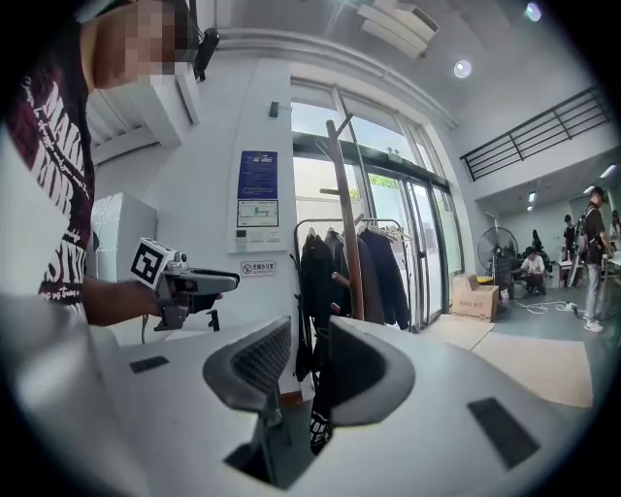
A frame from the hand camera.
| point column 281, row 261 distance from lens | 1.034 m. |
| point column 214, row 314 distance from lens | 0.777 m. |
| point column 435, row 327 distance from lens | 1.688 m. |
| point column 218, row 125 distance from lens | 1.008 m. |
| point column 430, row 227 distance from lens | 2.071 m. |
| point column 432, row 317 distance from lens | 1.851 m. |
